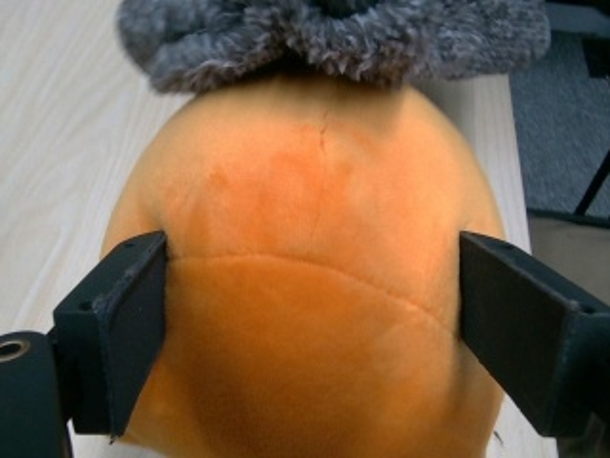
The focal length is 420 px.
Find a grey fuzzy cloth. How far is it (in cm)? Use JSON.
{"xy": [387, 42], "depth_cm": 9.2}
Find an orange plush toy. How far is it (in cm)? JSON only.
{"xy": [305, 180], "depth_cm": 8.1}
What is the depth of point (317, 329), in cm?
7.9
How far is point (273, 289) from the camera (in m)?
0.081
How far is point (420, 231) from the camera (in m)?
0.084
